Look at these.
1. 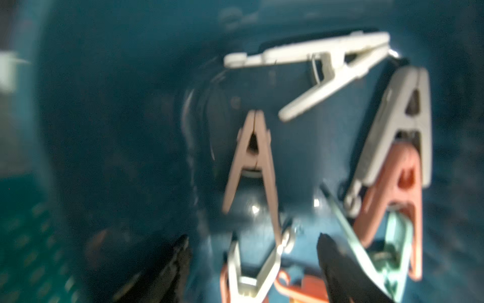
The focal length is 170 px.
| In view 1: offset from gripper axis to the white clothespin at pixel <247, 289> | left 0.2 centimeters and down 5.2 centimeters |
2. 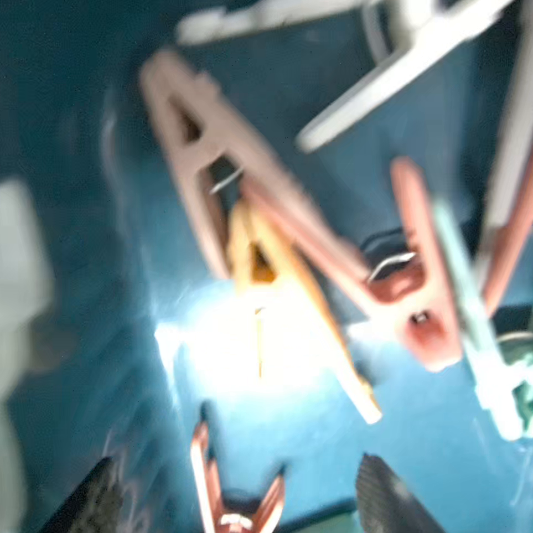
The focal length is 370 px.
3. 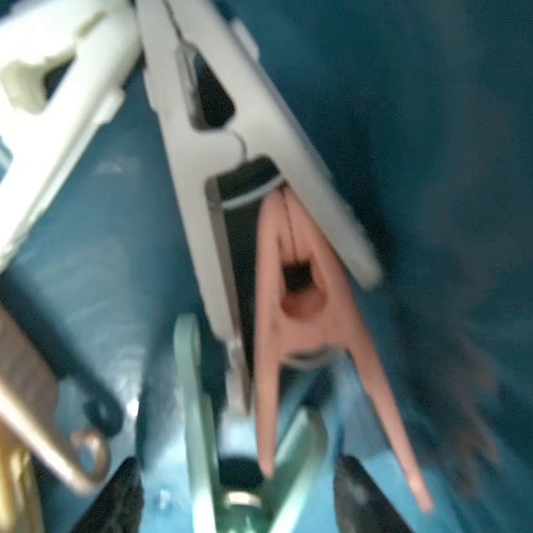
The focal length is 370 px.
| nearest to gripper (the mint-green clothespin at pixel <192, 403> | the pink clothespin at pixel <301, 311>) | the mint-green clothespin |
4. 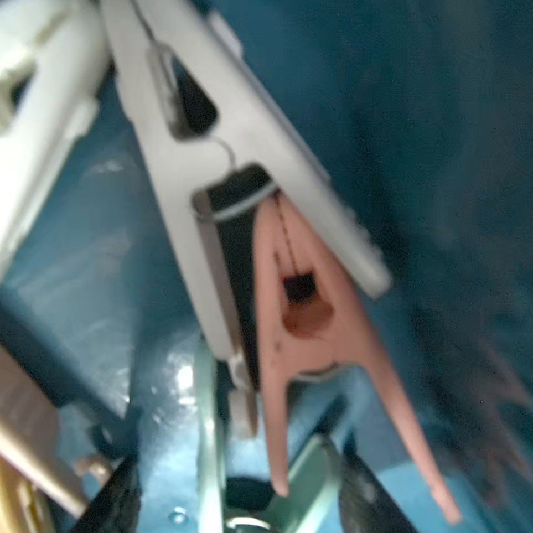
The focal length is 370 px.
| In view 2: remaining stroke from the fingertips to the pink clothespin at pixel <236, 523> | 3.3 centimeters |
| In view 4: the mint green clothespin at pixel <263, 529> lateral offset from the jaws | right 0.8 centimeters |
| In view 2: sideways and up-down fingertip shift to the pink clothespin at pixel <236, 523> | right 0.2 centimeters and down 7.2 centimeters |
